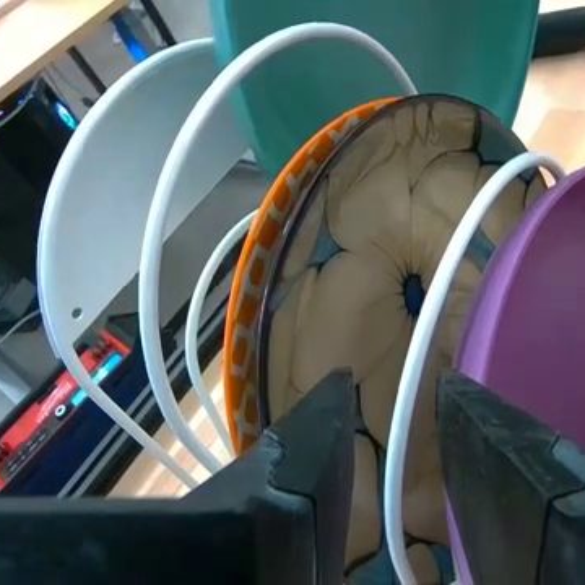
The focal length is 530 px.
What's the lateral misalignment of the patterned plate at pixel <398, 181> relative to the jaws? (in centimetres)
right by 1.1 cm
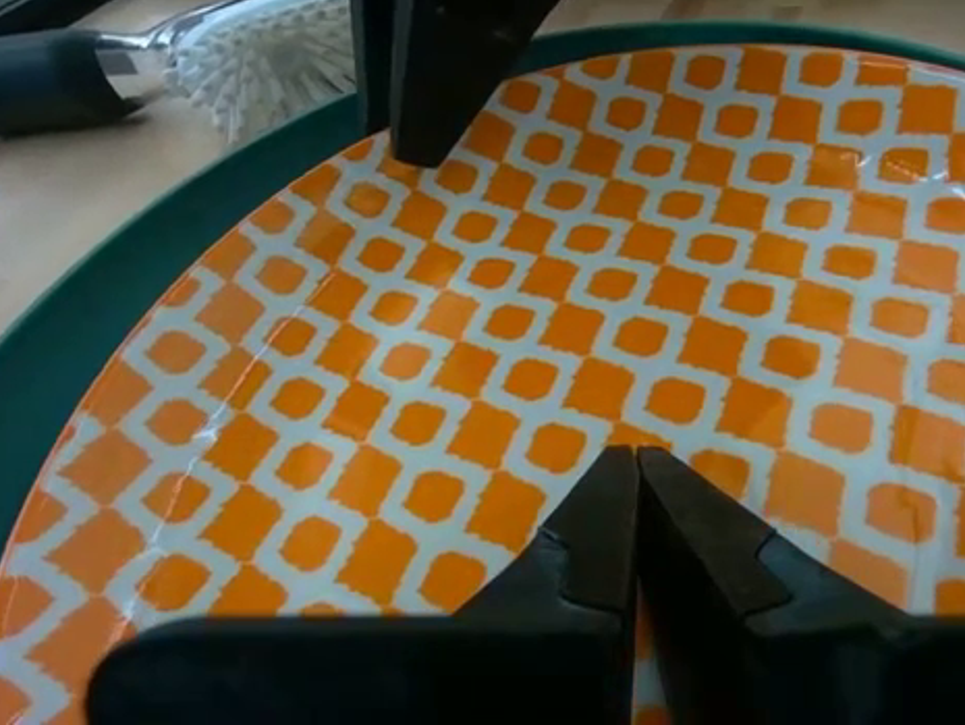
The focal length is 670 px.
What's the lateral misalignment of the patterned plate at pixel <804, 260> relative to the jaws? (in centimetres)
right by 4.0 cm
